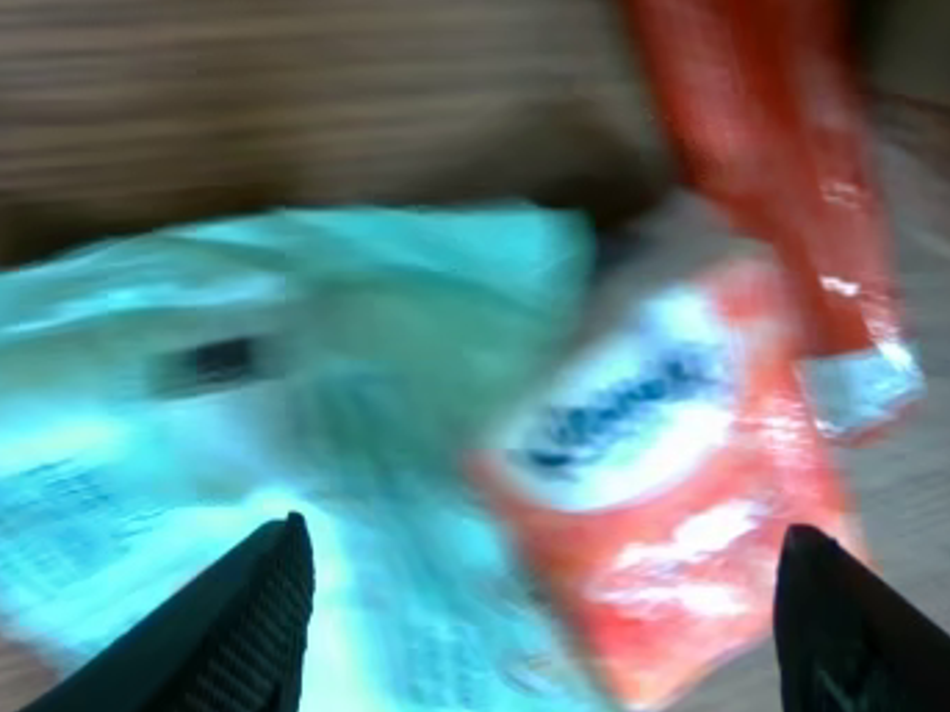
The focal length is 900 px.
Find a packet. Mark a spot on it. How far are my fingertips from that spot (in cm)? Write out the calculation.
Where the fingertips would meet: at (540, 565), depth ≈ 9.5 cm
Packet: at (652, 464), depth ≈ 12.9 cm
Forward = object depth - fingertip depth = 12.9 - 9.5 = 3.4 cm
Right of the fingertips ≈ 1.6 cm
Down from the fingertips ≈ -0.2 cm
Straight-line distance = √(forward² + right² + down²) = √(3.4² + 1.6² + (-0.2)²) = 3.8 cm
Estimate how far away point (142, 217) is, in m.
0.12
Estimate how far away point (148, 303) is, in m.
0.11
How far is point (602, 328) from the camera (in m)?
0.12
